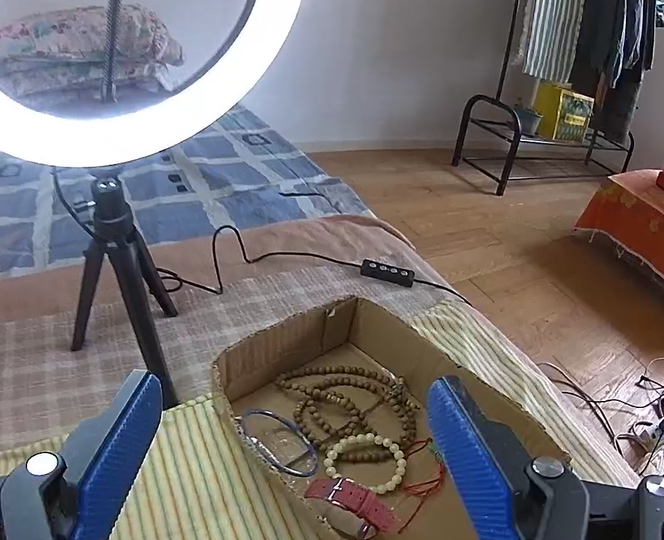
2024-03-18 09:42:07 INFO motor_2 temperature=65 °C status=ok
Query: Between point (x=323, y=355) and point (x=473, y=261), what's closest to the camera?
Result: point (x=323, y=355)
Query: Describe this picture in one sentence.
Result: A lit ring light and an open cardboard box of beads and bracelets sit on a cloth-covered bed in a room with a wooden floor and a clothes rack.
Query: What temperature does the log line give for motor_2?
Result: The log gives a temperature of 65 °C for motor_2.
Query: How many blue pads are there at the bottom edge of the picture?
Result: There are two blue pads.
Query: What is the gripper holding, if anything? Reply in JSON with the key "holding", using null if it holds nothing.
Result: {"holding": null}
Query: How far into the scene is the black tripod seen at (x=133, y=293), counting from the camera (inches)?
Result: 12.2
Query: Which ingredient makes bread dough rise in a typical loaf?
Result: Yeast
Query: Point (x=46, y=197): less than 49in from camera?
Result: Yes.
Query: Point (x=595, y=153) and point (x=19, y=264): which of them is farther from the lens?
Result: point (x=595, y=153)
